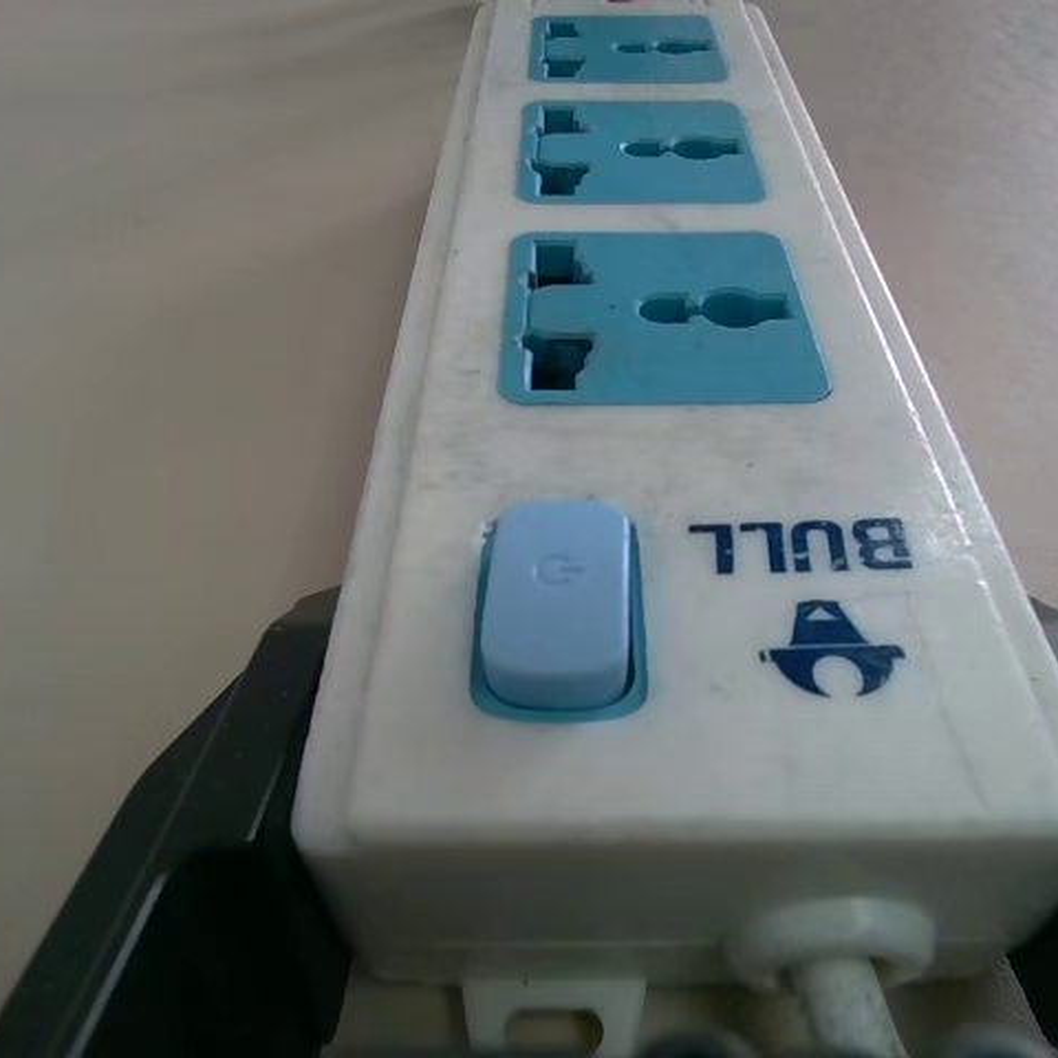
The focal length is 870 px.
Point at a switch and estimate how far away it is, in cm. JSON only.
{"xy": [556, 607], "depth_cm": 6.5}
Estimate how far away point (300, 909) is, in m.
0.064
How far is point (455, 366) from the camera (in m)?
0.090
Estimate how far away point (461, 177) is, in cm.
12.0
